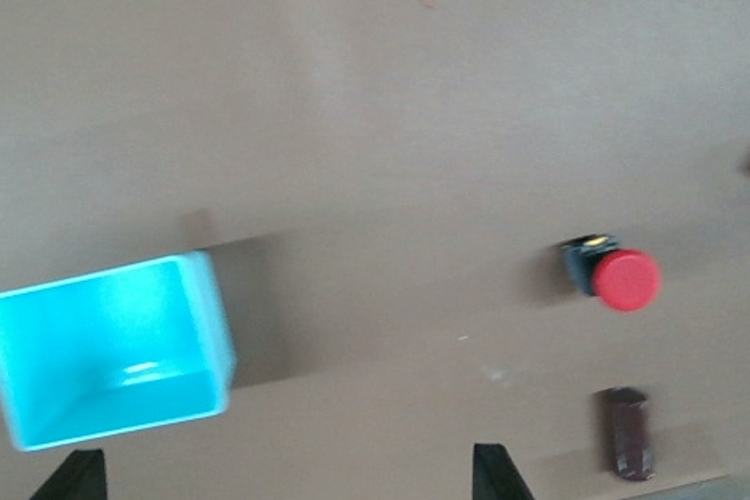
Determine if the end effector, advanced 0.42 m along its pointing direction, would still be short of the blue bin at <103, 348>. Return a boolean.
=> false
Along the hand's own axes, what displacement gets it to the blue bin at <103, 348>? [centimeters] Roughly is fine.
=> left by 17 cm, then down by 6 cm, then forward by 31 cm
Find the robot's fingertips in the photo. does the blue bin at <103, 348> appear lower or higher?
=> higher
